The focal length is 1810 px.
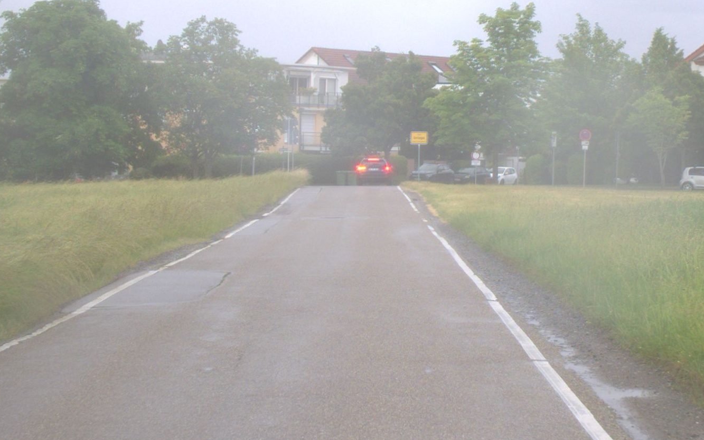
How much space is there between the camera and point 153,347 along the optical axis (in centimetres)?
1442

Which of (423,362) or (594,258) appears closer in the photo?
(423,362)

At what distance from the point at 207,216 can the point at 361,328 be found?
22.8m

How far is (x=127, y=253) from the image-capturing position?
2376 centimetres

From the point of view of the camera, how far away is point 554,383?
1262 centimetres

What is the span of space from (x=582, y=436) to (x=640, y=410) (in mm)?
1362

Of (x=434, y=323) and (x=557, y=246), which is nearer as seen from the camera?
(x=434, y=323)

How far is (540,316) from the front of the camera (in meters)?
18.0

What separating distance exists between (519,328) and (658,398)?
4281 mm

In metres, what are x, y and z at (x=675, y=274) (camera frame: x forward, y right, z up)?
(17.69, 3.17, -0.53)

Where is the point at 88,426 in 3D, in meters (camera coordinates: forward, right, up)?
(10.24, -1.48, -1.15)

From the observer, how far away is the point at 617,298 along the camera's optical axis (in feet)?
57.3

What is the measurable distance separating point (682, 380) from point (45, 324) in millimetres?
7282

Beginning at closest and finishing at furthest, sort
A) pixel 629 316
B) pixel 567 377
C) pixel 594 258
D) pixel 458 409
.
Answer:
pixel 458 409
pixel 567 377
pixel 629 316
pixel 594 258

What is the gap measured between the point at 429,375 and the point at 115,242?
11172mm

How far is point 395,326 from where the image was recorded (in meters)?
16.6

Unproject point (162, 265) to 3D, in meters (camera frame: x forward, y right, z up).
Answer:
(26.37, -2.75, -0.65)

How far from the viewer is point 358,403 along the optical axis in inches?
445

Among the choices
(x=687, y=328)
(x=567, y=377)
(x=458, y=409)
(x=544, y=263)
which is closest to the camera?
(x=458, y=409)

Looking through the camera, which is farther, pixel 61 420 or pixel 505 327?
pixel 505 327

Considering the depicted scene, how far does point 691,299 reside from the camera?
16.3m

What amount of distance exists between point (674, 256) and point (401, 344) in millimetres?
3980

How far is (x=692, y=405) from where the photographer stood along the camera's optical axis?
11.9m
